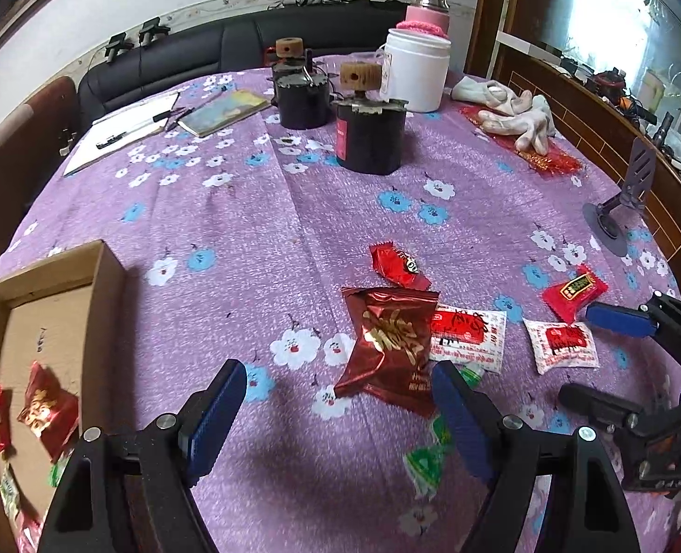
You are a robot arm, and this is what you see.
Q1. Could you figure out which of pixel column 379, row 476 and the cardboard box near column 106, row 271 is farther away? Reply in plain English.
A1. The cardboard box near column 106, row 271 is further away.

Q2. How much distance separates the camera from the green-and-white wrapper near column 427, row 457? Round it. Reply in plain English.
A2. Around 11 cm.

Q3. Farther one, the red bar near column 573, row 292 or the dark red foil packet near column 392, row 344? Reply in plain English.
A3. The red bar, it's more distant.

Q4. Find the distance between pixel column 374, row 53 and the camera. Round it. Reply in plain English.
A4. That's 29 cm.

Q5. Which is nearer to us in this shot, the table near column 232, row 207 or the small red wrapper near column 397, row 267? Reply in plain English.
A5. The small red wrapper is closer.

